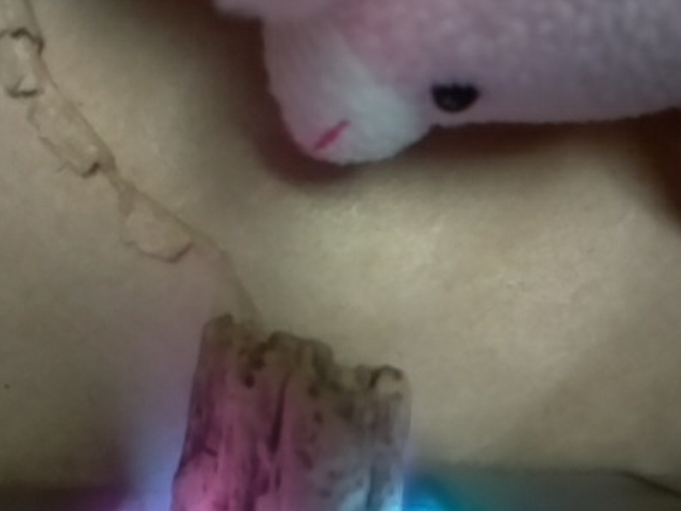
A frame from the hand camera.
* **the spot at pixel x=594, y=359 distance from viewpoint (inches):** 2.2
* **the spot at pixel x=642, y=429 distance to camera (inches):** 2.2
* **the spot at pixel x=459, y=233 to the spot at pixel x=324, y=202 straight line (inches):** 0.5
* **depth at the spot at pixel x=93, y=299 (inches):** 1.9
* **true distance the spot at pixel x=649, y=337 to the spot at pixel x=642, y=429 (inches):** 0.4
